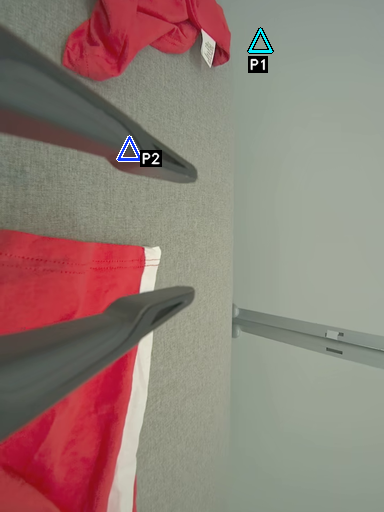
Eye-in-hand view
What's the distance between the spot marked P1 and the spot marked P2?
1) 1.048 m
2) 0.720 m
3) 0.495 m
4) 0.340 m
2

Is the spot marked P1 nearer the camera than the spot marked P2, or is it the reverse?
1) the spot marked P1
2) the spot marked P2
2

